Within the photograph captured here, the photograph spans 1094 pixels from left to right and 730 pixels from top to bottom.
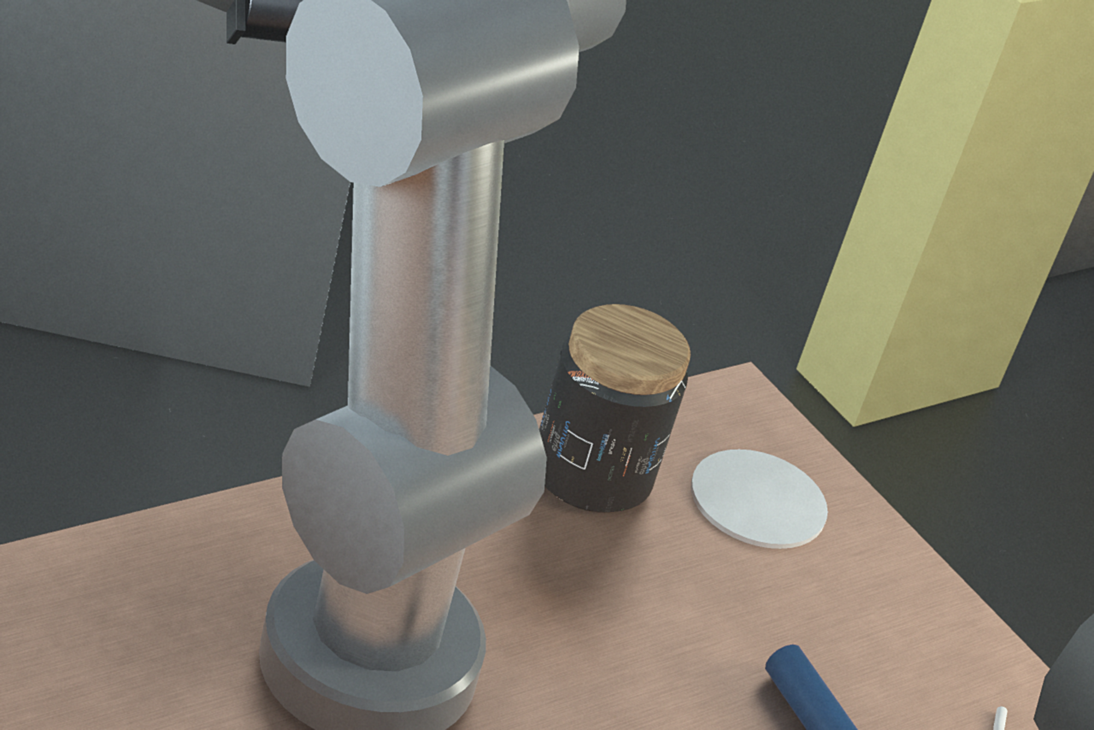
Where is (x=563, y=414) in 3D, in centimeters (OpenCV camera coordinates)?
(1.0, 3.0, 135.1)

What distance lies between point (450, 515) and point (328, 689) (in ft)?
0.44

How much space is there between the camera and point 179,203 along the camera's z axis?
2303mm

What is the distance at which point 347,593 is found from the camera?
1.16 meters

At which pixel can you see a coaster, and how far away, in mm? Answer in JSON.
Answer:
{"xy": [759, 498], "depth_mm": 1426}

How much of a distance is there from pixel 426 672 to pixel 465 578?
125 millimetres

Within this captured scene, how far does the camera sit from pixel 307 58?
1019 millimetres

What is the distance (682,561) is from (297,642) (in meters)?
0.28

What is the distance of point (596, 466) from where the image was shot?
135.6cm

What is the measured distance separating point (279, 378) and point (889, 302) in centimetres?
70.2

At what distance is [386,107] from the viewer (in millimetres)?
991

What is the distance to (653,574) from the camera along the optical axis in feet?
4.43

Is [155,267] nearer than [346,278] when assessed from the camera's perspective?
Yes

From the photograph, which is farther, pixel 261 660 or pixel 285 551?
pixel 285 551

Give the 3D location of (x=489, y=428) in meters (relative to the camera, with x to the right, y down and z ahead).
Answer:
(-0.030, 0.033, 1.127)

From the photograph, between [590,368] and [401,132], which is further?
[590,368]

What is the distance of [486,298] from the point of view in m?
1.08

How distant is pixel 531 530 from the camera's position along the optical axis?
1.36 m
